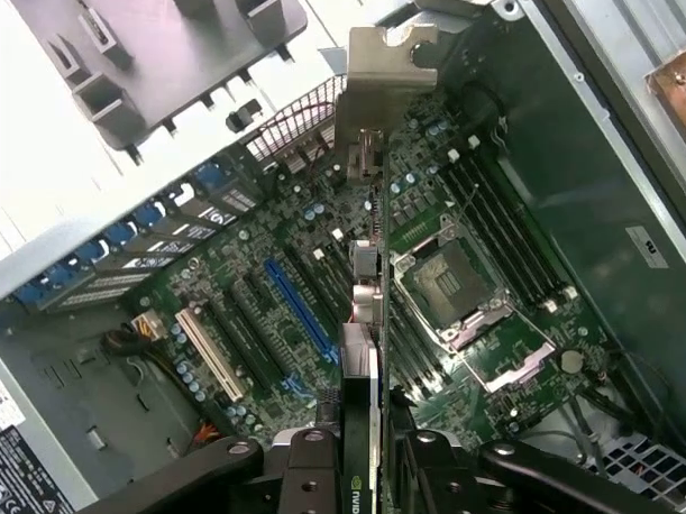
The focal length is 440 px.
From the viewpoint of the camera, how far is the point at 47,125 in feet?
1.273

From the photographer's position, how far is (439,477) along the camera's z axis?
86mm

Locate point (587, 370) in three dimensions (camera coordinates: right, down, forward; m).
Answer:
(0.210, 0.098, 0.374)

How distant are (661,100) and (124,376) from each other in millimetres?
508

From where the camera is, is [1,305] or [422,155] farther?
[422,155]

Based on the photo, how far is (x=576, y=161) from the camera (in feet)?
0.879

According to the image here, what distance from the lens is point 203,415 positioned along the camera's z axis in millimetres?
357

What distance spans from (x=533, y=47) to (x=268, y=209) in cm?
22.4

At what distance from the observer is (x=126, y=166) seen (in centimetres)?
38.9

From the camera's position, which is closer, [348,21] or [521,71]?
[521,71]

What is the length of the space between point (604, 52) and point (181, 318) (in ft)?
1.450

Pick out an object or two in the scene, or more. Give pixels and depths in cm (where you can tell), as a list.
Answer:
- gpu [365, 328]
- processor socket [449, 283]: 37.3 cm

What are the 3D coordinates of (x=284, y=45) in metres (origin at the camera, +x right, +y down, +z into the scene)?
(-0.052, -0.187, 0.392)

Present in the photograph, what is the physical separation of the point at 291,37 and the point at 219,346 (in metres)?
0.276

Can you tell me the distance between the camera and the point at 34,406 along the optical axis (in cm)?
22.3

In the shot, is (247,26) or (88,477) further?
(247,26)

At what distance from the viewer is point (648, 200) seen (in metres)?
0.228

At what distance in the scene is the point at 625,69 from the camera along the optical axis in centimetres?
40.4
